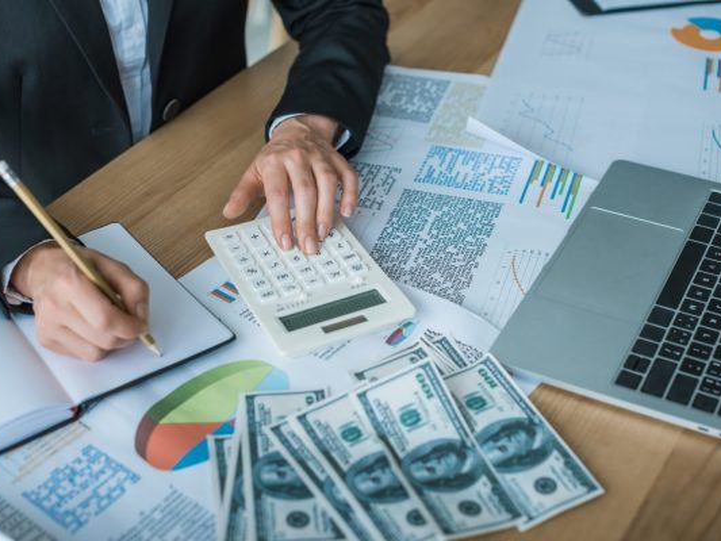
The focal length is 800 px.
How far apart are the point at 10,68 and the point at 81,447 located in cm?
58

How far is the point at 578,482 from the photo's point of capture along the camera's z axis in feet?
1.99

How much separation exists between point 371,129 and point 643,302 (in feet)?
1.46

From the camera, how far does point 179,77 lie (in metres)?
1.15

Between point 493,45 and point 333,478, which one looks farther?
point 493,45

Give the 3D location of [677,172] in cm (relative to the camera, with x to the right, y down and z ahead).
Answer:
(36, -11, 91)

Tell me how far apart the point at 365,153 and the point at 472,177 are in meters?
0.14

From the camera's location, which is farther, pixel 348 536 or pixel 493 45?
pixel 493 45

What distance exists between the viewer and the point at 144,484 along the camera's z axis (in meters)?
0.61

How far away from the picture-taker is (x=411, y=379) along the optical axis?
25.8 inches

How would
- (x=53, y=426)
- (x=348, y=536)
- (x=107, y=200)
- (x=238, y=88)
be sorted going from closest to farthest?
(x=348, y=536) < (x=53, y=426) < (x=107, y=200) < (x=238, y=88)

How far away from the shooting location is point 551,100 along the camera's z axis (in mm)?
1057

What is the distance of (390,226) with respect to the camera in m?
0.87

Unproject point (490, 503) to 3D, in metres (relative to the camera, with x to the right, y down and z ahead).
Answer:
(0.09, 0.17, 0.58)

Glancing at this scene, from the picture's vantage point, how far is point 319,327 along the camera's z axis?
72 cm

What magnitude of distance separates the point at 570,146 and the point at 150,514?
0.65m

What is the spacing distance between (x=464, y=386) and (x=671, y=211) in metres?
0.32

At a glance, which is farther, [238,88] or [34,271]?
[238,88]

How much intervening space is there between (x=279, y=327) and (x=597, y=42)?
73 centimetres

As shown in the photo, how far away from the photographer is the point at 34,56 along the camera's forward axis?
100cm

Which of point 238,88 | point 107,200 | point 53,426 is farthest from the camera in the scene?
point 238,88

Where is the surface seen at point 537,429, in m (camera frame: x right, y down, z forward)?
(0.14, 0.13, 0.64)

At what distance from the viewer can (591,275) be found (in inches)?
29.9
